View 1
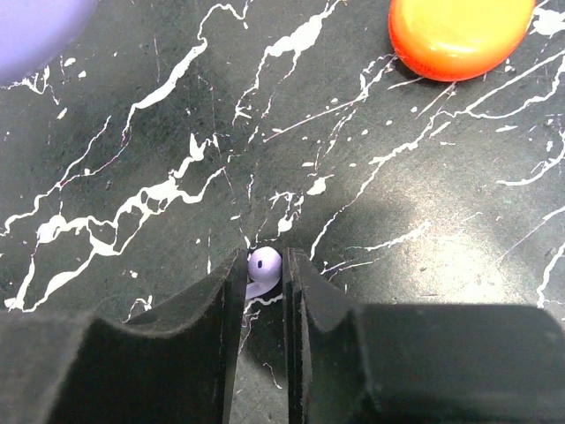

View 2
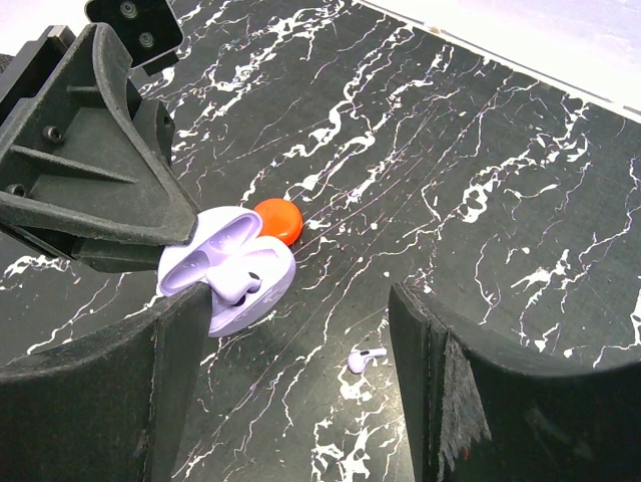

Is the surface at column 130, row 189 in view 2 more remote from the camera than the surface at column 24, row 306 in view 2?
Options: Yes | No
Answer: No
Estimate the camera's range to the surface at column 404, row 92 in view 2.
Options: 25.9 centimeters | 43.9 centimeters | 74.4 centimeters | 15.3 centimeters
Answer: 43.9 centimeters
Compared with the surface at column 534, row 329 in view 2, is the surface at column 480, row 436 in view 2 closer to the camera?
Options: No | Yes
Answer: Yes
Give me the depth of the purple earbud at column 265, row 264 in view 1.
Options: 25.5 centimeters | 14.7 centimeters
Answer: 14.7 centimeters
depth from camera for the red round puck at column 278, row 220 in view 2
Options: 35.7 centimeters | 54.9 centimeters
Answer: 35.7 centimeters
